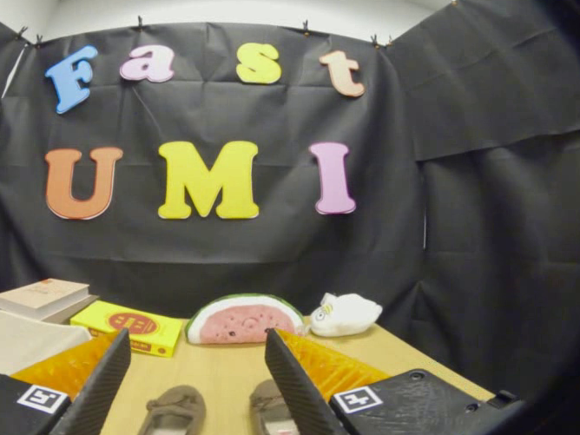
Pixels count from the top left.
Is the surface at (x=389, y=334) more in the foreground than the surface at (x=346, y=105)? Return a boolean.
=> true
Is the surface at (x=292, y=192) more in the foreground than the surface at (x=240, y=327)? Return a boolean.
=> false
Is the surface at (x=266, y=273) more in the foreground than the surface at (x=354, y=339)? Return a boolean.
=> false
